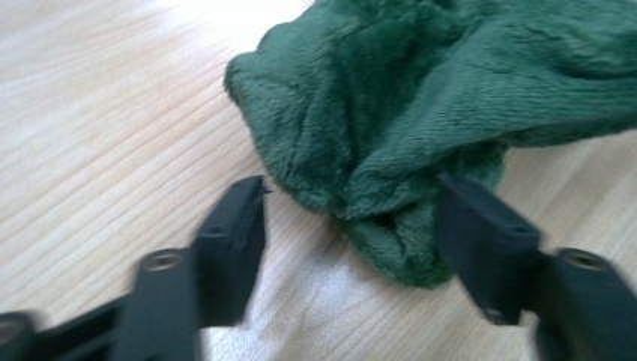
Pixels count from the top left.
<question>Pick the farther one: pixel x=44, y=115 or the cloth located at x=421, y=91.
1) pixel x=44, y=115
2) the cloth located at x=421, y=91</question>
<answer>1</answer>
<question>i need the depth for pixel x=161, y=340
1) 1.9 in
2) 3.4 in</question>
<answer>1</answer>
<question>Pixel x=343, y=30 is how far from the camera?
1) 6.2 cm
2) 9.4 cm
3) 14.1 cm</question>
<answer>2</answer>
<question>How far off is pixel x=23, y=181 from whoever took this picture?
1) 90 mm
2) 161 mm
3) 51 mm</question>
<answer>2</answer>
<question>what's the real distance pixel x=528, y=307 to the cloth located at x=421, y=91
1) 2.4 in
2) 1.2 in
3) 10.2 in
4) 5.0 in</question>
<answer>1</answer>
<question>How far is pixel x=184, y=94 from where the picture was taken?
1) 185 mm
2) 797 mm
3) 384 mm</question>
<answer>1</answer>
